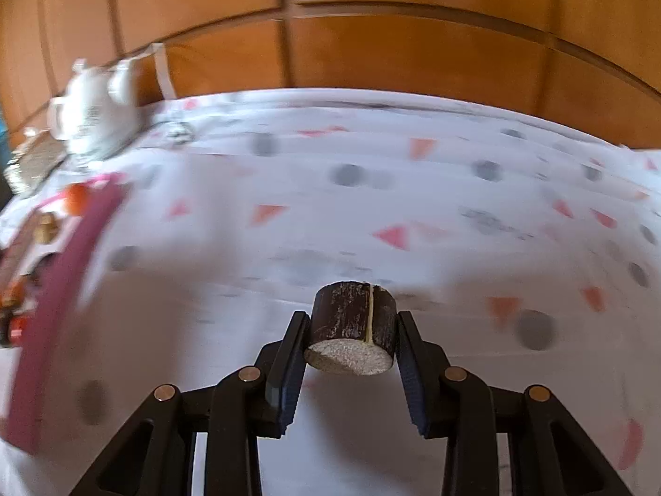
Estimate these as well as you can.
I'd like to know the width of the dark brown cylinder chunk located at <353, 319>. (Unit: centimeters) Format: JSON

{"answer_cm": 3.2}

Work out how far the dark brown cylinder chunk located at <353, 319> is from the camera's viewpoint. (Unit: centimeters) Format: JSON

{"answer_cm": 9.8}

